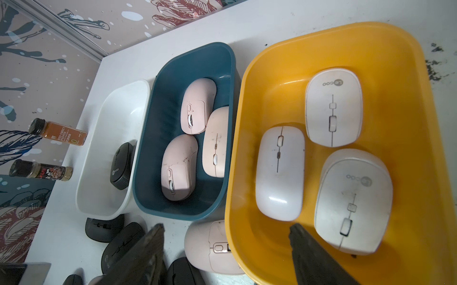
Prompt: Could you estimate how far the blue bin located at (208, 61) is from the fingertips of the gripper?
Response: ~259 mm

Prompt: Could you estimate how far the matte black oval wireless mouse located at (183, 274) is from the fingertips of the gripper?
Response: ~183 mm

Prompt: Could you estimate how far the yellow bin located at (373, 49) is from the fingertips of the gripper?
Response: ~221 mm

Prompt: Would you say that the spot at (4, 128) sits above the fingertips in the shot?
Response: yes

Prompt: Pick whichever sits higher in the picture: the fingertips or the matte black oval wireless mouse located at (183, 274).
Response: the fingertips

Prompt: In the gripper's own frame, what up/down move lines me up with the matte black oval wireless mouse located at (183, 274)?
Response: 163 mm down

